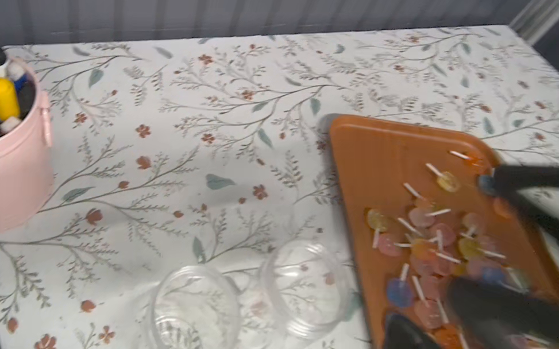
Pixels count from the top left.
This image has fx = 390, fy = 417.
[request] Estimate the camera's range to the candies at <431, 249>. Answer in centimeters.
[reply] I'd say 45.7 cm.
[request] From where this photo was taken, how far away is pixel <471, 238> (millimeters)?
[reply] Roughly 487 mm.
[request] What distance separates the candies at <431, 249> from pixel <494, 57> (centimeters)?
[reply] Estimated: 42.4 cm.
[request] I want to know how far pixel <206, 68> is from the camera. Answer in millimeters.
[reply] It's about 493 mm away.
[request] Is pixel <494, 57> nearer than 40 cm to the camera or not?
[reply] no
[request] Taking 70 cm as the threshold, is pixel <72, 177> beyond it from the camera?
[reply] no
